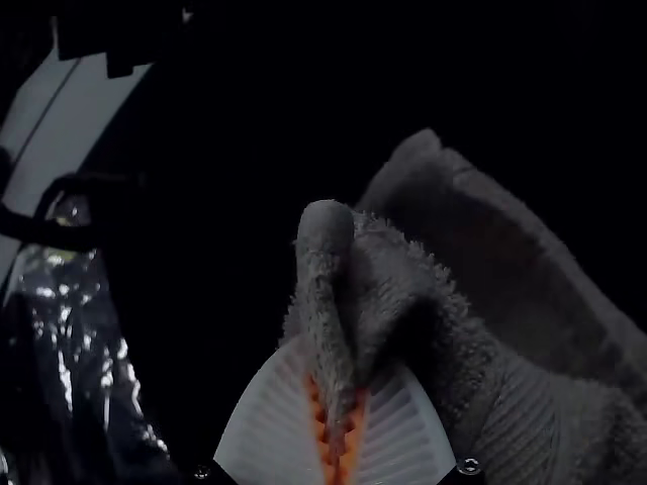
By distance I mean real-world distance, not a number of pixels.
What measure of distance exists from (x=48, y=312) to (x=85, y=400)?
0.081m

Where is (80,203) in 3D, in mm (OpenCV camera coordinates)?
(-205, -42, 412)

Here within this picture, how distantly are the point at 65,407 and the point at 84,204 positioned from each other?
0.564 feet

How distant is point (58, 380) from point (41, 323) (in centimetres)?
5.0

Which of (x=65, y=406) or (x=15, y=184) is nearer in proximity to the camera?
(x=65, y=406)

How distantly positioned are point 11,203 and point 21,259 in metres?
0.217

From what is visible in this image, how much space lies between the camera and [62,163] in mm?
491

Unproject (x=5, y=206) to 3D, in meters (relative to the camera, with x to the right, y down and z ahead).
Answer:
(-0.402, -0.060, 0.573)

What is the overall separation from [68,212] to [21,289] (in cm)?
7.9

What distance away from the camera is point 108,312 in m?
0.341

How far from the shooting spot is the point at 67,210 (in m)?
0.417

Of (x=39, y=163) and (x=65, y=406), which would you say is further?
(x=39, y=163)

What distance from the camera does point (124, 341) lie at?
32.7cm

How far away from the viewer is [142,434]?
0.295m

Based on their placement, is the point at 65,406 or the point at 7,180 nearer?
the point at 65,406

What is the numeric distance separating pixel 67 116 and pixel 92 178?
173mm

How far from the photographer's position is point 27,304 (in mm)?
361

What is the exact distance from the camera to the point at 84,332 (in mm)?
338

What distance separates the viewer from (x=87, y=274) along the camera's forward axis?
363 mm

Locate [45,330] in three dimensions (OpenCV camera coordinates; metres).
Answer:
(-0.203, 0.054, 0.345)

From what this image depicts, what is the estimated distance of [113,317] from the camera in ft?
1.109
